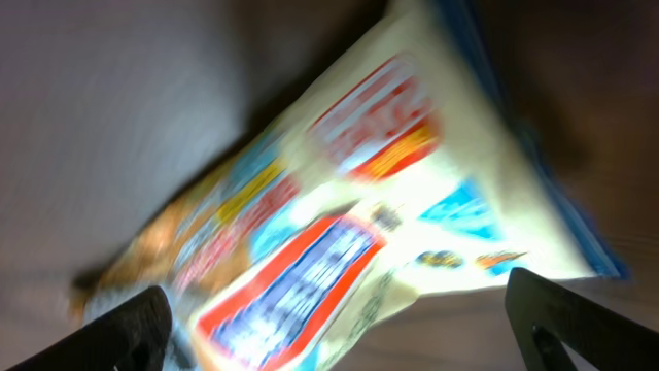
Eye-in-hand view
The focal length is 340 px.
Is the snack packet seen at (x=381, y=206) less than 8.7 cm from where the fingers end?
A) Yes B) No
A
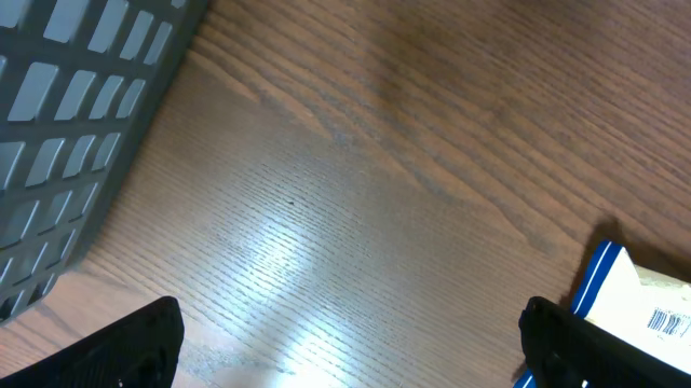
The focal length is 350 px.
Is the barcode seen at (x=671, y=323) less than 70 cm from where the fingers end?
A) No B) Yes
B
